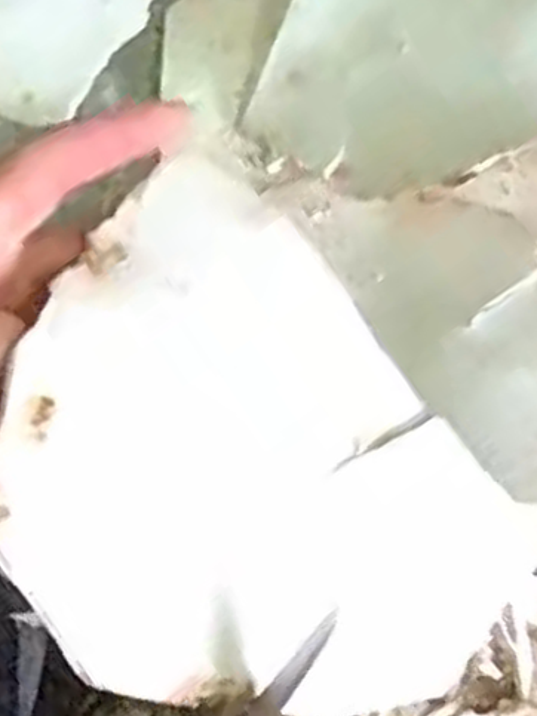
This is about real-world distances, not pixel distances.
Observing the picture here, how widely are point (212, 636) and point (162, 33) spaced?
11.55 inches

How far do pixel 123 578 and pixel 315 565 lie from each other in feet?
0.193

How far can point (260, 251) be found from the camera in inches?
13.16

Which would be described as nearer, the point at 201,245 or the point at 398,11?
the point at 201,245

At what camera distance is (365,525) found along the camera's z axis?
320 millimetres

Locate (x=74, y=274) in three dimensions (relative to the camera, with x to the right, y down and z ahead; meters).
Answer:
(-0.059, -0.024, 0.321)

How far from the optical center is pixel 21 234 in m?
0.322

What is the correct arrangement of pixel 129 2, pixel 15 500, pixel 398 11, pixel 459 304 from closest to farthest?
pixel 15 500 < pixel 459 304 < pixel 398 11 < pixel 129 2

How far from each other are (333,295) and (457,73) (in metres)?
0.127

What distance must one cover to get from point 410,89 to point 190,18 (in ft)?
0.386

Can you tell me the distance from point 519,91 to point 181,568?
22.5 centimetres

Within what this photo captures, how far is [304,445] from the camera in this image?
0.322m

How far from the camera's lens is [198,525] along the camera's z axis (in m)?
0.307

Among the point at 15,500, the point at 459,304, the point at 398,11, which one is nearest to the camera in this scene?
the point at 15,500

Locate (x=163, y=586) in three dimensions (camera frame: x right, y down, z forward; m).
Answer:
(-0.031, 0.067, 0.298)

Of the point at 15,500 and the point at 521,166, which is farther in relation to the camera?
the point at 521,166

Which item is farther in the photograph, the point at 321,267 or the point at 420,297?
the point at 420,297

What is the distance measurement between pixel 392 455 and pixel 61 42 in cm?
26.6

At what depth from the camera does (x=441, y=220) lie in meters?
0.413

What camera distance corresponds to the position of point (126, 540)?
0.297m

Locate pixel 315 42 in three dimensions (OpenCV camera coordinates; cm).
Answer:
(1.8, -12.5, 44.2)

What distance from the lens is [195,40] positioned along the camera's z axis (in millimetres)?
479

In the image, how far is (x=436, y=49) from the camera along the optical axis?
1.389ft
